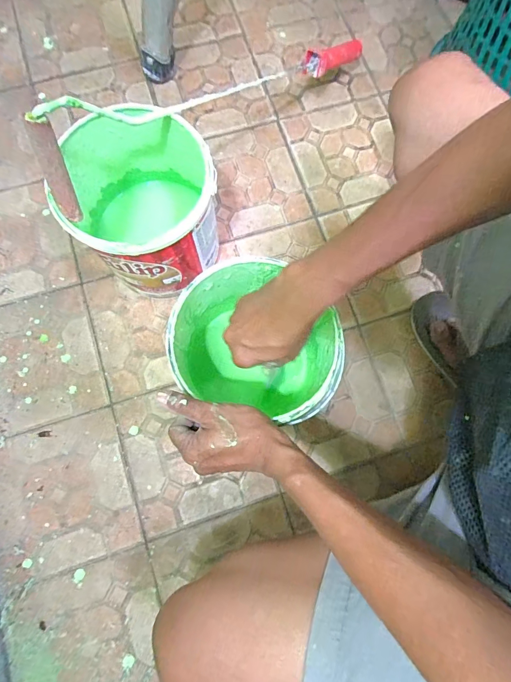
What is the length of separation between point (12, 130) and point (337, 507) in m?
0.788

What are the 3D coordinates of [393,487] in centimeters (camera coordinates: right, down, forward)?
(19.9, 21.1, 51.0)

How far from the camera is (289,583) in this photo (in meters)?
0.311

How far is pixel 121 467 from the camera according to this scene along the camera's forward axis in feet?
1.671

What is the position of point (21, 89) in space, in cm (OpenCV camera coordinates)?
(-42.5, -45.8, 64.4)

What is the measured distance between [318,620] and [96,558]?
0.343 metres

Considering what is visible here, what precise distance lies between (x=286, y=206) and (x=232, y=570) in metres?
0.528

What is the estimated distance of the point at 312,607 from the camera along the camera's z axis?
29.1 centimetres

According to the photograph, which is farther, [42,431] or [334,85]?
[334,85]

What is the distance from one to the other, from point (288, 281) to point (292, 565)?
0.258 meters

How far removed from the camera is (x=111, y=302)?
56.2 centimetres

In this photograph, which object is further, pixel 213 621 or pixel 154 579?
pixel 154 579

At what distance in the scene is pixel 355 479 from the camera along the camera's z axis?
1.691ft

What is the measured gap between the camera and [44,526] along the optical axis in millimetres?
491

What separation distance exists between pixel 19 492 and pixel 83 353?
21.1 cm

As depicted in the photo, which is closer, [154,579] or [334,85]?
[154,579]

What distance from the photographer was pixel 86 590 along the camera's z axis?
476mm

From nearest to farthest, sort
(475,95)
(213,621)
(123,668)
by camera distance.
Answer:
(213,621), (475,95), (123,668)

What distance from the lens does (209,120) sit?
24.88 inches

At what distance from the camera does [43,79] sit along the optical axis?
64.4cm

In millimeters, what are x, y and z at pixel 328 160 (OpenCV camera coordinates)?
(128, -316, 619)

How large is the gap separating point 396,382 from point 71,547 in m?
0.525

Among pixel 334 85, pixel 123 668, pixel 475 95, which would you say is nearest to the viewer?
pixel 475 95
